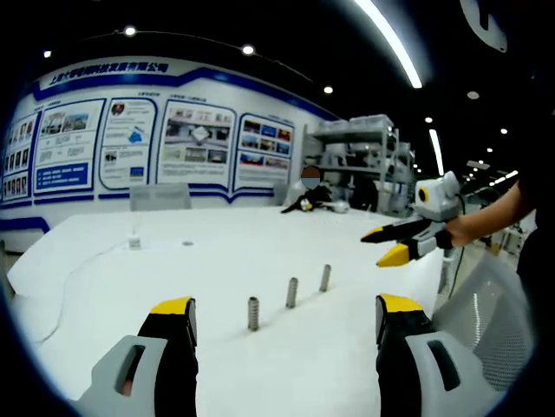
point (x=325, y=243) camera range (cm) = 66
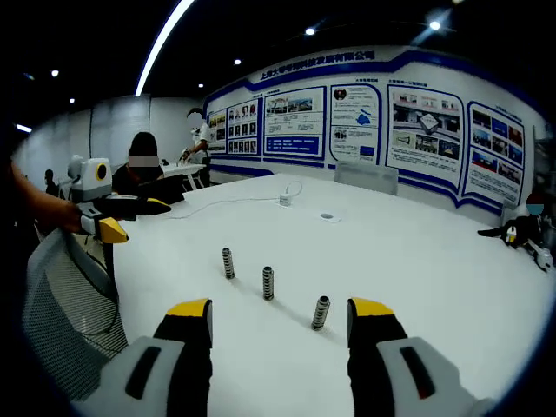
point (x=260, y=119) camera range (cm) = 289
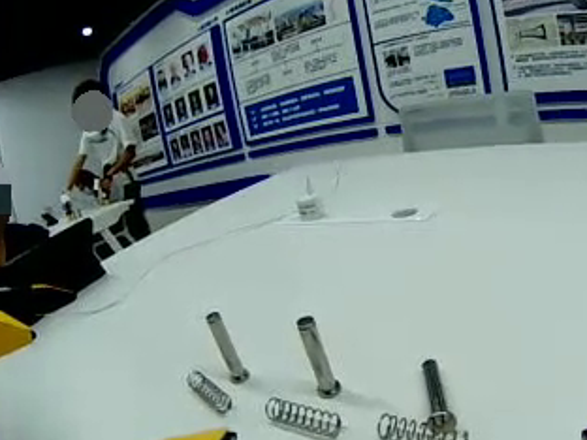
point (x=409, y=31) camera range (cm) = 208
